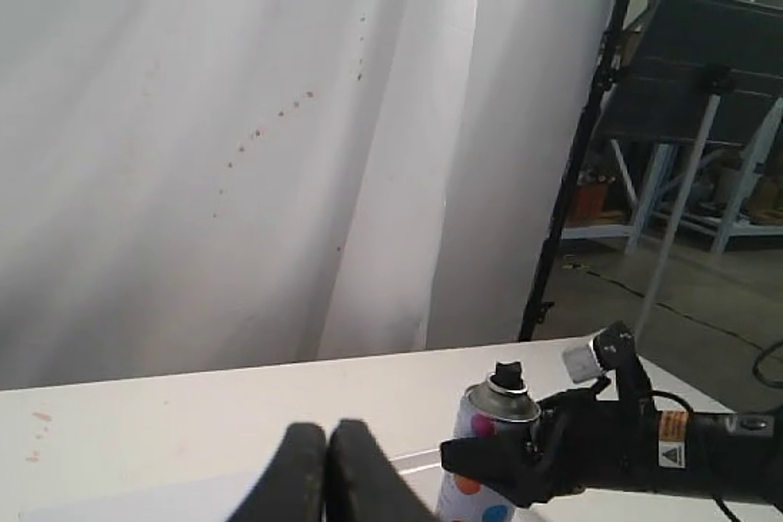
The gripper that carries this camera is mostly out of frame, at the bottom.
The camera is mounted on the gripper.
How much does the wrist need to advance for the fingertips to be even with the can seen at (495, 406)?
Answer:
Approx. 35.4 centimetres
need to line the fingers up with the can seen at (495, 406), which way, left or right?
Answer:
Right
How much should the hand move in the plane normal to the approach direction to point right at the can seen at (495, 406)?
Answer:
12.3 centimetres to the right; 17.2 centimetres down
